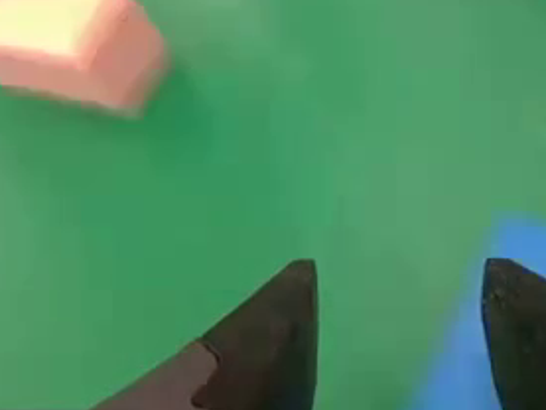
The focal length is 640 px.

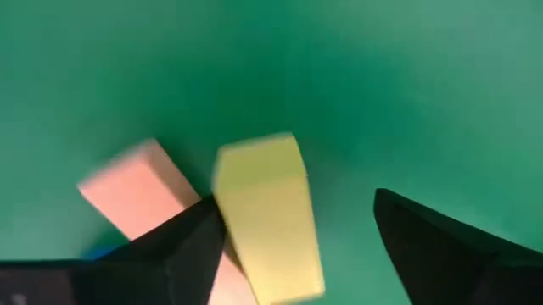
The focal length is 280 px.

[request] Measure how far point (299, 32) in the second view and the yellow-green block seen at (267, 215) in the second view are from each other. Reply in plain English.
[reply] Estimated: 61 mm.
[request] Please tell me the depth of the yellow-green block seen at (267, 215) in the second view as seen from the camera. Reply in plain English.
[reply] The depth is 88 mm.
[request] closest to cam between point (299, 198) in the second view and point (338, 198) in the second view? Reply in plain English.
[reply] Going with point (299, 198) in the second view.
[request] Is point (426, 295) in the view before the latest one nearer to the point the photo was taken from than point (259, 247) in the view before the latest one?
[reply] yes
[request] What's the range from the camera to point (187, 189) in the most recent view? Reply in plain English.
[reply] It's 113 mm away.
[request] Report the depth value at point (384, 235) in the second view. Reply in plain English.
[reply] Depth: 95 mm.
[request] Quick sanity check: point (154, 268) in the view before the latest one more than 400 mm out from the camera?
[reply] no
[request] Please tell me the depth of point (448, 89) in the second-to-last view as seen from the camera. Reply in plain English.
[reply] Around 174 mm.
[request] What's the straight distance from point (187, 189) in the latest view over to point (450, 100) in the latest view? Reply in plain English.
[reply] I'd say 109 mm.
